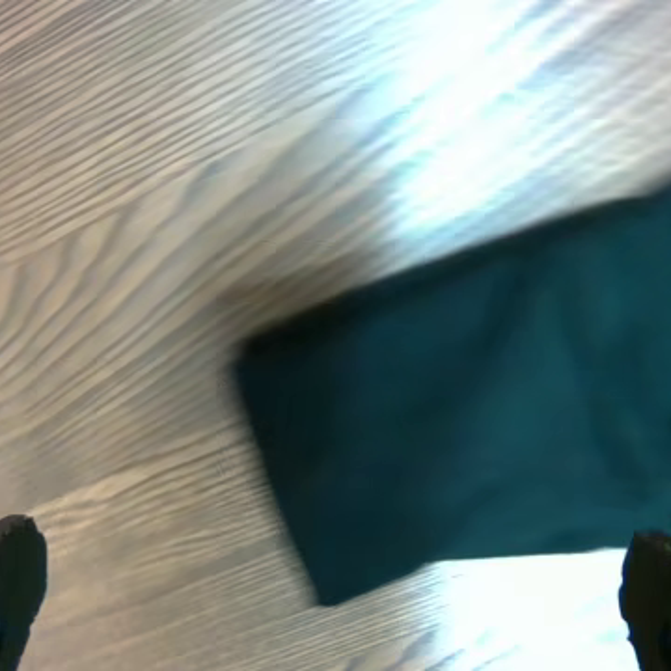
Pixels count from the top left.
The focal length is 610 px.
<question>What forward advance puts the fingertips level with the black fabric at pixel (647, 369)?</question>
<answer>approx. 7.6 in</answer>
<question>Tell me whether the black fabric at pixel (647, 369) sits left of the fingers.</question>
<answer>no</answer>
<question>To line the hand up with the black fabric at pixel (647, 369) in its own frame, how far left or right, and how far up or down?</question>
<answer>right 6.1 in / down 3.0 in</answer>
